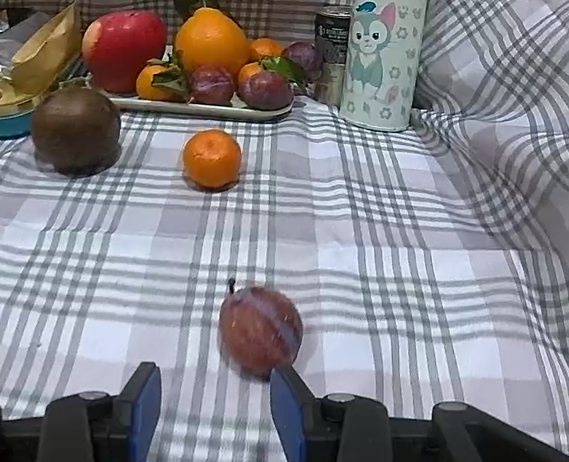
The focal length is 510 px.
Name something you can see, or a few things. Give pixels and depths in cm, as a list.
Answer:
- purple plum [260,329]: 23.2 cm

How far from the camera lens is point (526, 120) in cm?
32.8

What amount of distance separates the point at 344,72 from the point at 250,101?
96 mm

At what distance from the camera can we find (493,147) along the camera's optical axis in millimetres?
332

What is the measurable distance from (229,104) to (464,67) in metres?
0.203

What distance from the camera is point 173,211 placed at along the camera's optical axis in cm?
32.9

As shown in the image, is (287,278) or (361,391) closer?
(361,391)

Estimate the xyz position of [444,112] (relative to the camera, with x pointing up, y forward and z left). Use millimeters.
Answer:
(102, 421, -140)

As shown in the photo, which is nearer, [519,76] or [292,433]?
[292,433]

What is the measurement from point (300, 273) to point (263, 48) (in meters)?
0.272

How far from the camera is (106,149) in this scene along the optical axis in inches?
13.65

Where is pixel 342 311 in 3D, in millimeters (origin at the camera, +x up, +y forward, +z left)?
(-43, 275, -32)

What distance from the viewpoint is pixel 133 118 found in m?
0.416

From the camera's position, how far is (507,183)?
34.3 cm

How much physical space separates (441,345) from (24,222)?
0.268 meters

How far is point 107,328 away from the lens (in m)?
0.252

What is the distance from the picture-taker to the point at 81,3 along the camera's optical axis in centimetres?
49.3

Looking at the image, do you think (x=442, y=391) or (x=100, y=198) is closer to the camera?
(x=442, y=391)
